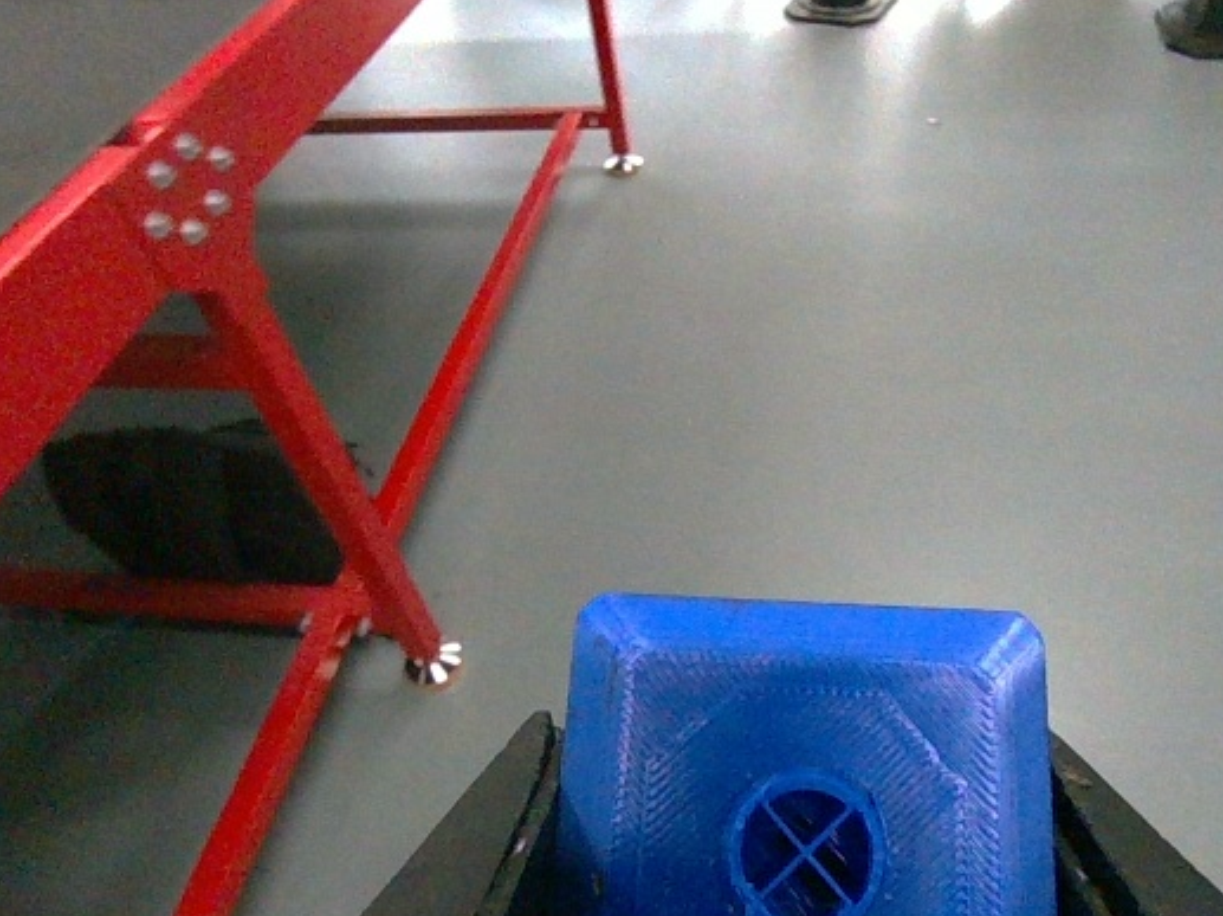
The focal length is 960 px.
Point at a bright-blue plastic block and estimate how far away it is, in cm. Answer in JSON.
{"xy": [805, 831], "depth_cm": 7.6}
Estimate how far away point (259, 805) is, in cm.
106.4
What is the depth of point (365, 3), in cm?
103.6
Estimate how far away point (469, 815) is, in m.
0.080
